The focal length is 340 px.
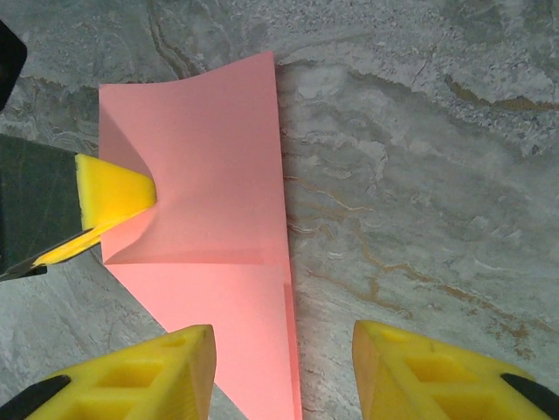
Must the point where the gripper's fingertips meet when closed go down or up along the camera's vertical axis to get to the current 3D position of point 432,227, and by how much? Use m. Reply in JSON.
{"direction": "up", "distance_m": 0.029}

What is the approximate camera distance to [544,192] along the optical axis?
117 millimetres

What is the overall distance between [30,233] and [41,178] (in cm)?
2.4

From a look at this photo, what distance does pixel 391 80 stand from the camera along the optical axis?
14.6 centimetres

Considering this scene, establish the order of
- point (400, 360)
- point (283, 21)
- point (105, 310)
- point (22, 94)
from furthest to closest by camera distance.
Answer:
point (22, 94), point (105, 310), point (283, 21), point (400, 360)

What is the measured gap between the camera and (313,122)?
16.2cm

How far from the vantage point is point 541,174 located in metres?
0.118

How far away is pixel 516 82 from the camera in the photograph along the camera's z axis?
0.406ft

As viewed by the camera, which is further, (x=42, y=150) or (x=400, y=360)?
(x=42, y=150)

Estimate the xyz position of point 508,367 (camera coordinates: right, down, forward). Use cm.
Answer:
(4.4, 3.1, 6.6)

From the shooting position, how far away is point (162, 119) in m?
0.188

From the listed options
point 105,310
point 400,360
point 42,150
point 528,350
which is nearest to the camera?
point 400,360

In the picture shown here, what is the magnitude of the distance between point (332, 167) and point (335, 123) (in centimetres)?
2.0

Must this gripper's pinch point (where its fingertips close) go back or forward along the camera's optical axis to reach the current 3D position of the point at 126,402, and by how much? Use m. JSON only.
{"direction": "back", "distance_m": 0.035}

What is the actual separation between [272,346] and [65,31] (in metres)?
0.298

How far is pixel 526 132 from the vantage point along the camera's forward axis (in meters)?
0.121

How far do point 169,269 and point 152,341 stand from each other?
0.340ft

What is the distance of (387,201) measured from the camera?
0.143 metres

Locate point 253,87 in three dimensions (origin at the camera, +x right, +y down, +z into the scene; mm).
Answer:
(-14, -62, 172)

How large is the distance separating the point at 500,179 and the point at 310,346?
10.4 centimetres

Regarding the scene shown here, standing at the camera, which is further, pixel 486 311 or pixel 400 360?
pixel 486 311

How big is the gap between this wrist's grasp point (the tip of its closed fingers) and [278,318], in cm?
6.9

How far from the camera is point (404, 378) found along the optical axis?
0.063 m

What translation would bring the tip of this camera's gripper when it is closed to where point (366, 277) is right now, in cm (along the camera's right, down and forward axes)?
(3.5, -0.7, 5.1)

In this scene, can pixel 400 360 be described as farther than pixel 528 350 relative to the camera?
No

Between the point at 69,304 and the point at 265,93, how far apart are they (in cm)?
20.8

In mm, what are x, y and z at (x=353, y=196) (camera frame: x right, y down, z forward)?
(32, -6, 150)
